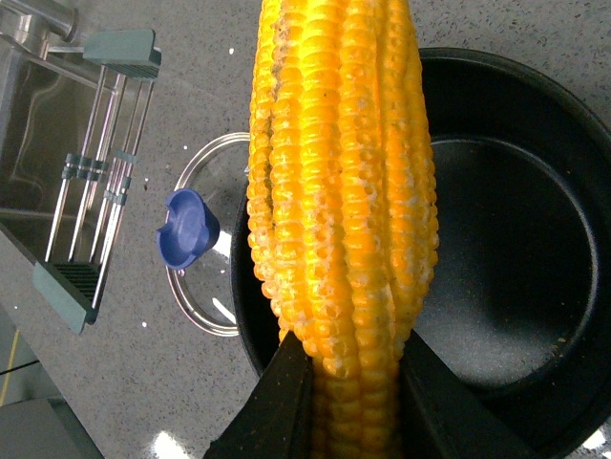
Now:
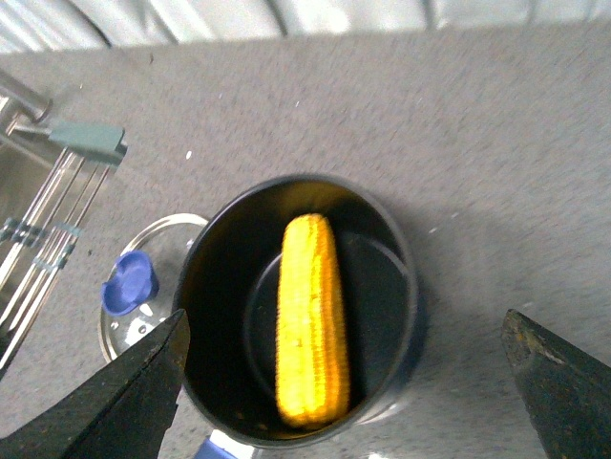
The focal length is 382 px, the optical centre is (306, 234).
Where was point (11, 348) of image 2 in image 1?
[99, 287]
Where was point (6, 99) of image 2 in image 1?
[29, 18]
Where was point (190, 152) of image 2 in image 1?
[232, 47]
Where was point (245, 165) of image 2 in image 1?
hidden
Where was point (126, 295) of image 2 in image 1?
[184, 245]
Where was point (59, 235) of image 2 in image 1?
[121, 165]
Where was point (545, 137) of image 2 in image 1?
out of view
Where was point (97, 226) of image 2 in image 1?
[148, 155]
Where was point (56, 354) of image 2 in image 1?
[135, 297]
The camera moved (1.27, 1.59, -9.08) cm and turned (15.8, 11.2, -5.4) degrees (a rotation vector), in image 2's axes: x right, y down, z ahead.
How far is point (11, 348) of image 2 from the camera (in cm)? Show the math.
In image 1: (99, 287)
Lens distortion: small
With the camera's turn undone = (99, 287) rotated by (-15.8, -11.2, 5.4) degrees = (-45, 390)
Disparity in x = -45 - 11 = -56 px
Pixels from centre = -45 - 306 = -351 px
Depth = (focal length * move right - pixels from centre * move ahead) / disparity = (382 * 1.27 - (-351) * (-9.08)) / (-56) = (485.14 - 3187.08) / (-56) = -2701.94 / (-56) = 48.2 cm
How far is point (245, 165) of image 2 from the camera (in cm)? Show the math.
In image 1: hidden, so can't triangulate
Estimated depth: about 41.5 cm
